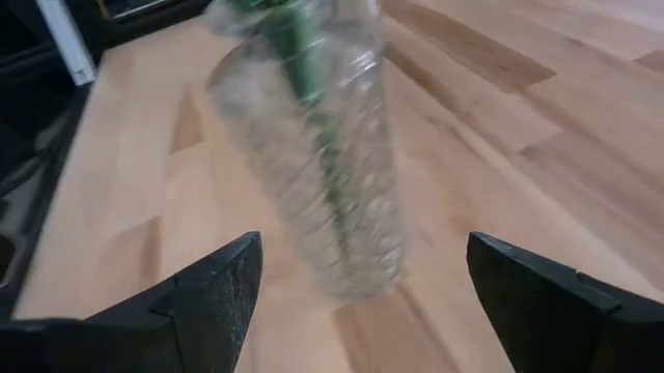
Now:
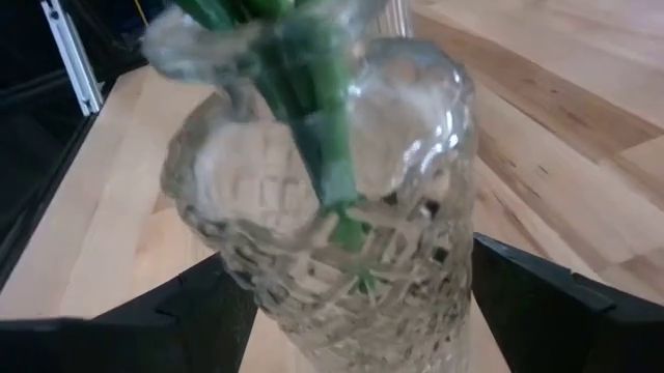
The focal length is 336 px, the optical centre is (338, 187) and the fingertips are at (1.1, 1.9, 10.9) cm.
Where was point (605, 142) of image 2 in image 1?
[517, 81]
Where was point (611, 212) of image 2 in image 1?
[517, 123]
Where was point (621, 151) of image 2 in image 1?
[527, 86]
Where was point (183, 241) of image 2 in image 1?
[203, 169]
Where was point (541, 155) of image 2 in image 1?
[475, 93]
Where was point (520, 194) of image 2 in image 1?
[460, 117]
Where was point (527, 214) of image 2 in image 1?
[464, 130]
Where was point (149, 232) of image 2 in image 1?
[172, 167]
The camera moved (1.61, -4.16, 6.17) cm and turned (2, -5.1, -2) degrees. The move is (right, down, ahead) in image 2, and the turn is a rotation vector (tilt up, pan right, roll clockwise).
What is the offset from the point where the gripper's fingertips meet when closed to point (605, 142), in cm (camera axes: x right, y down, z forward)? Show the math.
Same point in image 1: (517, 81)
Lens distortion: small
Without the rotation = (517, 81) rotated by (-2, 5.1, 2) degrees = (559, 96)
Parallax in x = 559 - 605 = -46 px
Pixels from centre = 559 - 338 = 221 px
Depth = (focal length × move right - pixels from centre × move ahead) / parallax = (336 × 1.61 - 221 × 6.17) / (-46) = (540.96 - 1363.57) / (-46) = -822.61 / (-46) = 17.9 cm
Right of the camera ≈ 14.5 cm
Down from the camera ≈ -2.4 cm
Offset = (right, down, depth) - fingertips = (14.5, -2.4, 17.9) - (1.1, 1.9, 10.9) = (13.4, -4.3, 7.0) cm
Between the fingers? no
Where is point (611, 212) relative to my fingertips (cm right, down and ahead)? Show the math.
Same point in image 1: (517, 123)
Lens distortion: small
Without the rotation = (517, 123) rotated by (-2, 5.1, 2) degrees = (558, 139)
Parallax in y = 139 - 212 = -73 px
Pixels from centre = 139 - 187 = -48 px
Depth = (focal length × move down - pixels from centre × move ahead) / parallax = (336 × (-4.16) - (-48) × 6.17) / (-73) = (-1397.76 - (-296.16)) / (-73) = -1101.6 / (-73) = 15.1 cm
Right of the camera ≈ 12.5 cm
Down from the camera ≈ 1.2 cm
Offset = (right, down, depth) - fingertips = (12.5, 1.2, 15.1) - (1.1, 1.9, 10.9) = (11.4, -0.7, 4.2) cm
Between the fingers? no
